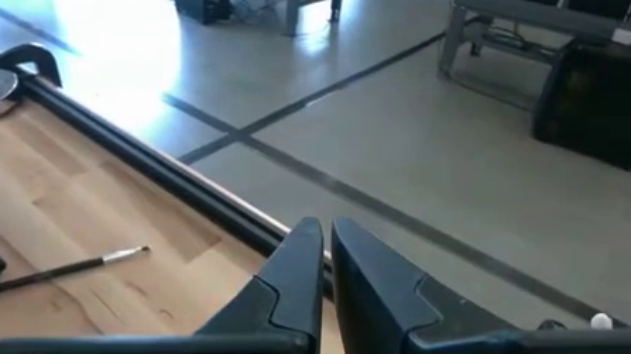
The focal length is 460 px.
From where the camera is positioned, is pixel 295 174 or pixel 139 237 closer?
pixel 139 237

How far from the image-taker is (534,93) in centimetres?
281.3

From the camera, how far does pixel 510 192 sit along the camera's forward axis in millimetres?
1973

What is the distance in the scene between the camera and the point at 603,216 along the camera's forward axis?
1899mm

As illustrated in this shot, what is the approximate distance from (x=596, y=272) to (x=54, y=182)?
1745 millimetres

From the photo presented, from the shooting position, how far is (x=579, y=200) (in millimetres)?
1974

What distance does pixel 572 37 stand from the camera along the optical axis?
243.9cm

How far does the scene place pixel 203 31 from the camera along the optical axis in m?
3.20

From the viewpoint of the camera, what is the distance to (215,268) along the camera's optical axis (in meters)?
0.37

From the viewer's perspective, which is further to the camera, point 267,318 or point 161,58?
point 161,58

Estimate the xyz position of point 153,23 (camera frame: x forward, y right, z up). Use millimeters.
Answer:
(3245, -1186, 1123)

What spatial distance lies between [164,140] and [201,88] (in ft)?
1.83

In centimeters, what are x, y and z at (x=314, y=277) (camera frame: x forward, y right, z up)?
(7.5, 0.0, -1.6)

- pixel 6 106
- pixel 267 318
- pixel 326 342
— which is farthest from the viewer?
pixel 6 106

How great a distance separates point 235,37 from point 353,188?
1.77 meters

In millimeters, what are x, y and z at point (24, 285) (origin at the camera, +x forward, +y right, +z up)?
(332, -217, -81)

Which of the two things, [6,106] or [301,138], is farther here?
[301,138]

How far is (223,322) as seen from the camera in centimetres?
6.1

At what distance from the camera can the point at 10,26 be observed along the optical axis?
117.46 inches

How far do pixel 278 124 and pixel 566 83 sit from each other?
1.38 metres

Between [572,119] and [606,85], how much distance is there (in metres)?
0.21

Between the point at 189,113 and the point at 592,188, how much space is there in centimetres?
187.2

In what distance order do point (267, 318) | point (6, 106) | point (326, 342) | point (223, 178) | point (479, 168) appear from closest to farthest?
point (267, 318) → point (326, 342) → point (6, 106) → point (223, 178) → point (479, 168)
